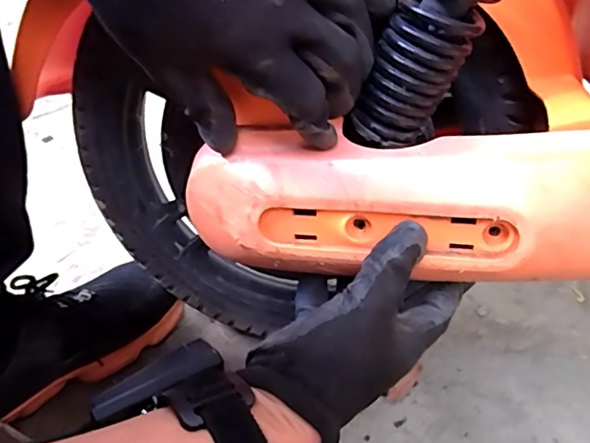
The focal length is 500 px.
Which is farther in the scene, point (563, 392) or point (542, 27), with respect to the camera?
point (563, 392)

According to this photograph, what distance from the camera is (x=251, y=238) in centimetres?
31.6

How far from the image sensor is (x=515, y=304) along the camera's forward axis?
54.5cm

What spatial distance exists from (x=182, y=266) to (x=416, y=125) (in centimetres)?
28.7

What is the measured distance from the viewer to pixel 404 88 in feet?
0.894

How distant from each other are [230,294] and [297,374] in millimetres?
262

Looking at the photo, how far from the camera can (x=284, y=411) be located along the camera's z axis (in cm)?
23.2

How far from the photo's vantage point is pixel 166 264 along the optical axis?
48.6 cm

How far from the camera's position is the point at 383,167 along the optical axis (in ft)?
0.947

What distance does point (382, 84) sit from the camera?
280 millimetres

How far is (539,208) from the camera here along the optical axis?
0.871 feet

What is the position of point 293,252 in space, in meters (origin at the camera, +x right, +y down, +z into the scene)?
(-0.001, 0.019, 0.311)

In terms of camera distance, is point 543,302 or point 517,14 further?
point 543,302

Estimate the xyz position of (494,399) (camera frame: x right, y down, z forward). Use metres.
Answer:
(0.188, 0.167, 0.456)

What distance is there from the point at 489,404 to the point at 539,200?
0.869 ft

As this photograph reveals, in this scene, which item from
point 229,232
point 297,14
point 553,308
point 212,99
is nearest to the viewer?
point 297,14

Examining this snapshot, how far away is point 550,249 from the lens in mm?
274

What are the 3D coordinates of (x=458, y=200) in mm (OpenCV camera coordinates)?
(93, -12, 276)

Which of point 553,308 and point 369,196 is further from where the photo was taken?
point 553,308

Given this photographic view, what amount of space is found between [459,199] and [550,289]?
36.6 centimetres

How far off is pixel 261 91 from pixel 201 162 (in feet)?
0.286

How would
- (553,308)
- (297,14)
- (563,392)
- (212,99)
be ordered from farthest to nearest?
(553,308)
(563,392)
(212,99)
(297,14)

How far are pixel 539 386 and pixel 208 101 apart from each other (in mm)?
407
